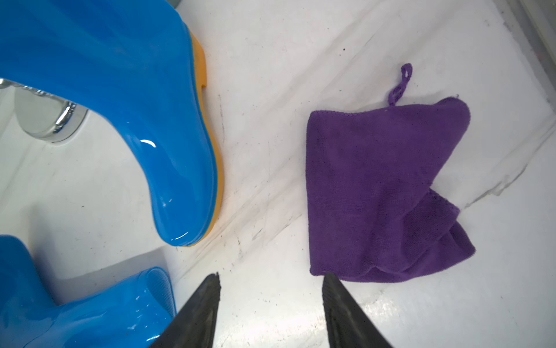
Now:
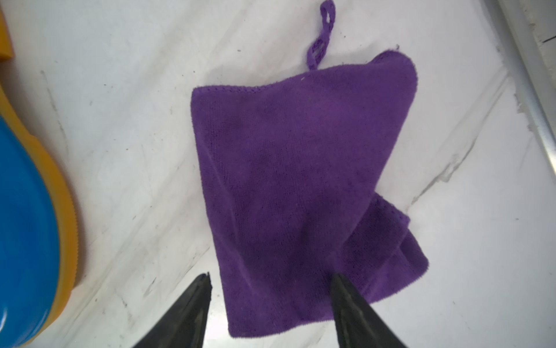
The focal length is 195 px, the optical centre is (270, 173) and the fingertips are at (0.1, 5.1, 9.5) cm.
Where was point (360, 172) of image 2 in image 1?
[423, 168]
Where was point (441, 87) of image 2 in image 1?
[494, 124]
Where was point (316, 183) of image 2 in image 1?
[392, 171]
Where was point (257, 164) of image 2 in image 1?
[351, 158]
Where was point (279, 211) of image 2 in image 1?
[364, 187]
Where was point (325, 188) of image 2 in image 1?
[398, 174]
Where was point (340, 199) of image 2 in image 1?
[408, 181]
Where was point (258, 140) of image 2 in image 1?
[352, 144]
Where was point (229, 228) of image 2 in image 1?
[325, 196]
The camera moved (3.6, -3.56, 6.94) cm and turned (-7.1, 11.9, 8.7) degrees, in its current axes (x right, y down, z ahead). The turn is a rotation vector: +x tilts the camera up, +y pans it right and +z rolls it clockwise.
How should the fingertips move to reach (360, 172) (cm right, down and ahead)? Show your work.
In image 1: (423, 168)
Lens distortion: small
Without the rotation = (423, 168) rotated by (7.1, -11.9, -8.7) degrees = (364, 128)
Parallax in y = 128 - 172 = -44 px
Pixels from centre = 128 - 173 = -45 px
Depth = (focal length · move down - pixels from centre · move ahead) / parallax = (195 · (-3.56) - (-45) · 6.94) / (-44) = (-694.2 - (-312.3)) / (-44) = -381.9 / (-44) = 8.7 cm
Right of the camera = (x - centre x) · depth / focal length = (360 - 270) · 8.7 / 195 = 4.0 cm
Down from the camera = (y - centre y) · depth / focal length = (172 - 173) · 8.7 / 195 = 0.0 cm
From the fingertips = (right, down, depth) - fingertips = (4.0, 0.0, 8.7) - (0.1, 5.1, 9.5) = (3.9, -5.1, -0.8) cm
Is that point where the fingertips would close? no
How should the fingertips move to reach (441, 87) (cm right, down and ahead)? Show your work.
In image 1: (494, 124)
Lens distortion: small
Without the rotation = (494, 124) rotated by (7.1, -11.9, -8.7) degrees = (415, 82)
Parallax in x = 415 - 441 = -26 px
Pixels from centre = 415 - 270 = 145 px
Depth = (focal length · move right - pixels from centre · move ahead) / parallax = (195 · 3.6 - 145 · 6.94) / (-26) = (702 - 1006.3) / (-26) = -304.3 / (-26) = 11.7 cm
Right of the camera ≈ 10.3 cm
Down from the camera ≈ -4.9 cm
From the fingertips = (right, down, depth) - fingertips = (10.3, -4.9, 11.7) - (0.1, 5.1, 9.5) = (10.2, -10.0, 2.2) cm
Is that point where the fingertips would close? no
